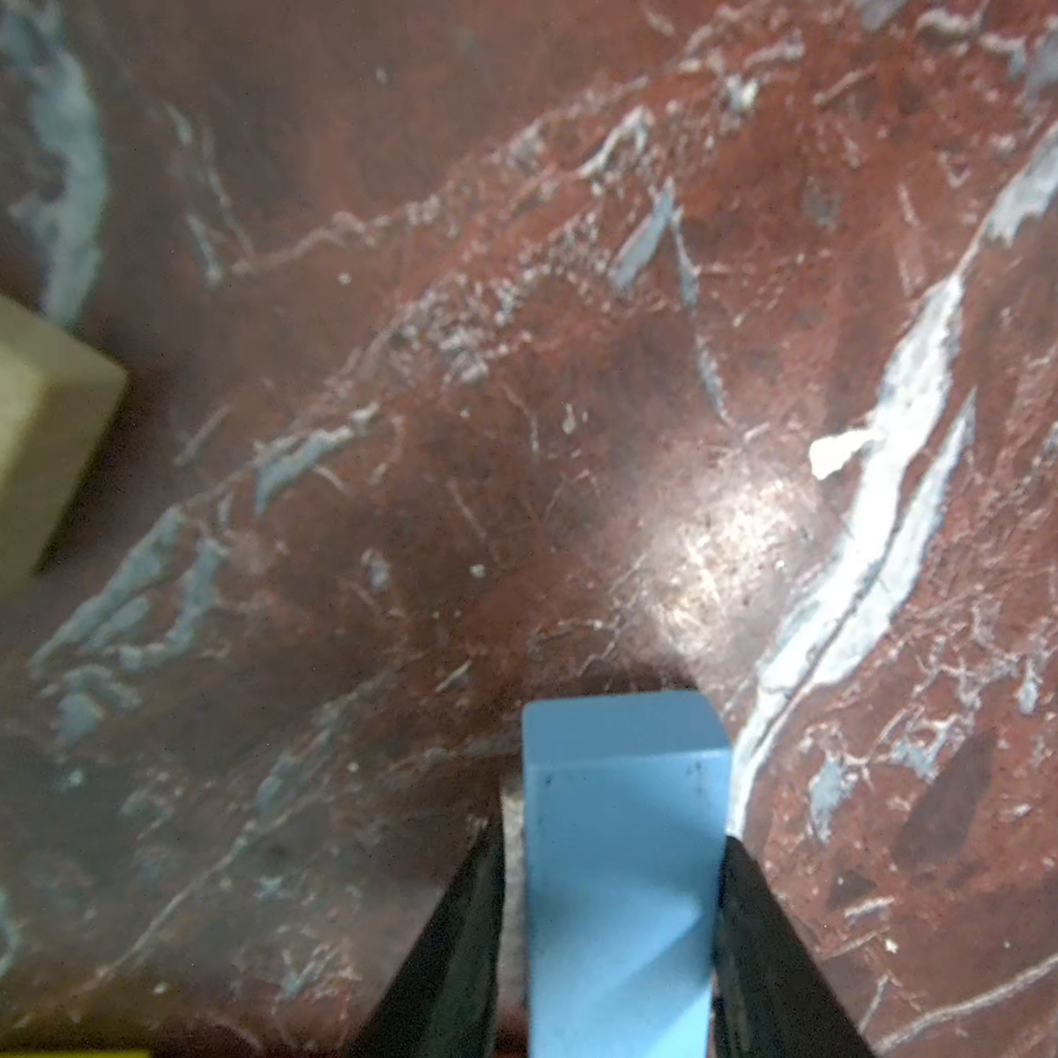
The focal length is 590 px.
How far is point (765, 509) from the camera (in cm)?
8.9
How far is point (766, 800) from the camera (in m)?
0.10
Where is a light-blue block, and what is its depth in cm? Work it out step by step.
Location: (625, 758)
Edges: (527, 874), (718, 874)
Span in the image = 718 - 527 = 191 px
True span ≈ 2.7 cm
Distance from the camera = focal length * true span / span in the image = 590 * 2.7 / 191 = 8.3 cm
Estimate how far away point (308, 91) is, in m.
0.07
